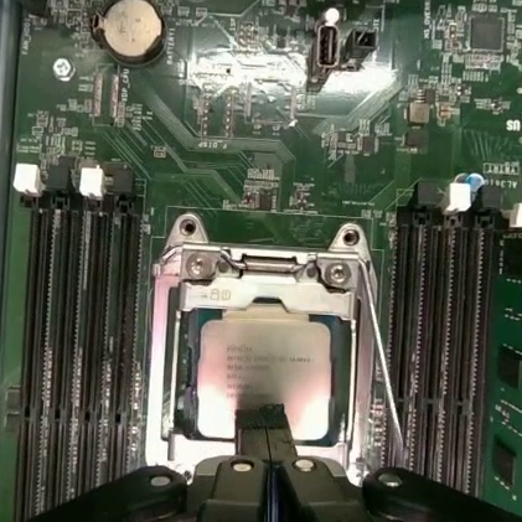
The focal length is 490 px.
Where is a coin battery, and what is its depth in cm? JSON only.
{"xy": [128, 27], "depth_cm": 16.4}
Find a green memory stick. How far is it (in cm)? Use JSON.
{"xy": [516, 375], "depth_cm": 14.9}
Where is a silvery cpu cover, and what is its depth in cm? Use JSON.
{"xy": [256, 282], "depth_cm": 16.3}
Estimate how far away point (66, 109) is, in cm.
17.0
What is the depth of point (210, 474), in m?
0.111
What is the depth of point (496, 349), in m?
0.160
